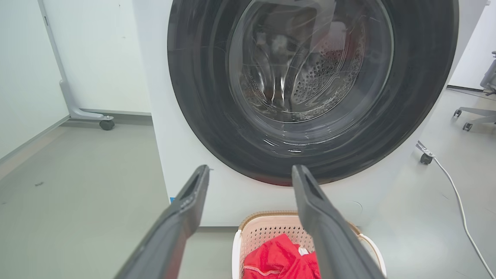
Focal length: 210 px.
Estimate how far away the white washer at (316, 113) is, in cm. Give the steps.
Physical size: about 55.6 cm
Edge pixels: (152, 113), (430, 113)
Size in pixels = 430 - 152 = 278 px
Depth = focal length * physical size / size in pixels = 210 * 55.6 / 278 = 42.0 cm
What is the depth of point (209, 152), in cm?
46.8
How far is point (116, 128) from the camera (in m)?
1.117
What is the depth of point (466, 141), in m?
1.501
